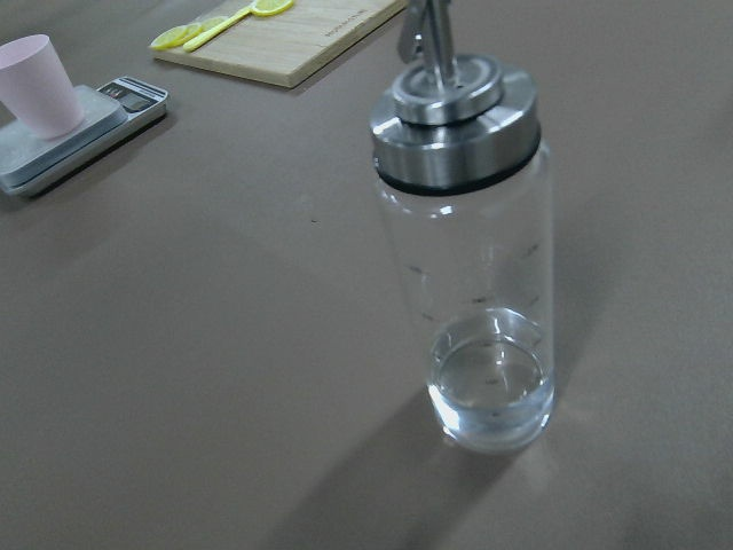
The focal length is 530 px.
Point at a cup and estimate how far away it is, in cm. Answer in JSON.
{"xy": [37, 91], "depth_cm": 51.6}
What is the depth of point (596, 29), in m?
0.502
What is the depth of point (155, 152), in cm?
56.2
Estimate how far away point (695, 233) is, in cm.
30.8
